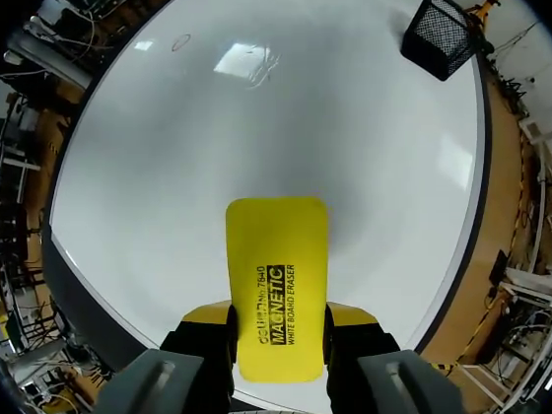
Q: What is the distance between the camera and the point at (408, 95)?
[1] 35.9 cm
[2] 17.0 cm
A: [2]
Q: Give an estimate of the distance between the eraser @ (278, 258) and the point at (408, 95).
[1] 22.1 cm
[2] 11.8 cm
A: [1]
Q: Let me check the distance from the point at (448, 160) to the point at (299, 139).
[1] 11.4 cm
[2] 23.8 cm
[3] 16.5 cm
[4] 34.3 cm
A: [3]
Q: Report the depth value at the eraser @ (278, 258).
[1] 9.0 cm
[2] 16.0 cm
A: [1]
